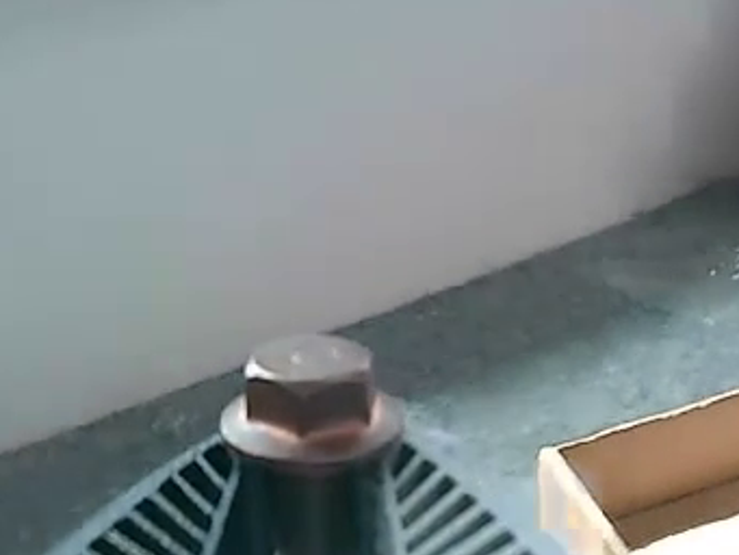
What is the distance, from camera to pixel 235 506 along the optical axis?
114 mm

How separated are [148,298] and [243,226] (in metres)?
0.062

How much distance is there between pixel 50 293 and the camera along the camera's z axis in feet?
1.558

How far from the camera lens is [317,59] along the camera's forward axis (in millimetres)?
495

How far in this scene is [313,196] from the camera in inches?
20.66

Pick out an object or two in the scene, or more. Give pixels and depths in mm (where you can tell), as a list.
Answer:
- copper bolt (310, 397)
- white wall (284, 135): 502 mm

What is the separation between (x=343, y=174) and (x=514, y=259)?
140 mm

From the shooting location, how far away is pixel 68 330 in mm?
486

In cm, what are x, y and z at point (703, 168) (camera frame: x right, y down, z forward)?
(22.0, -7.2, 65.8)

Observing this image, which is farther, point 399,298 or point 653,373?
point 399,298

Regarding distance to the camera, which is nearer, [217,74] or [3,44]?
[3,44]

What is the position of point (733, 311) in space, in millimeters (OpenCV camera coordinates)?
(195, 18, 535)

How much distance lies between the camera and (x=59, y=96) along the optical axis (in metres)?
0.440

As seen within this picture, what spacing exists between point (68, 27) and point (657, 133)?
37.2 cm

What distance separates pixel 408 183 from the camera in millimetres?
551

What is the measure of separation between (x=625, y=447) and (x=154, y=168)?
0.831ft

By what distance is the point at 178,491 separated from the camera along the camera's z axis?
0.114m

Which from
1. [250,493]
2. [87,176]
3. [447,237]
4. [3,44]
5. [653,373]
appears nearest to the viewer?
[250,493]
